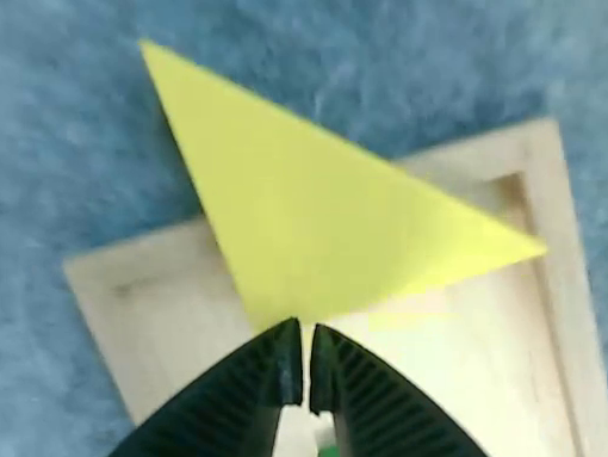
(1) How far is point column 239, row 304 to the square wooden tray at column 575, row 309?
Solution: Around 8.5 cm, point to point.
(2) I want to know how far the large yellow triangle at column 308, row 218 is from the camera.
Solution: Somewhere near 12.7 cm.
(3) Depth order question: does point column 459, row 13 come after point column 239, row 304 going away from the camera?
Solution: Nope.
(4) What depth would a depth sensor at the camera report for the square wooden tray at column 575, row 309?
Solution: Maybe 12.8 cm.
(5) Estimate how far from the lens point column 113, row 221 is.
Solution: That's 14.0 cm.
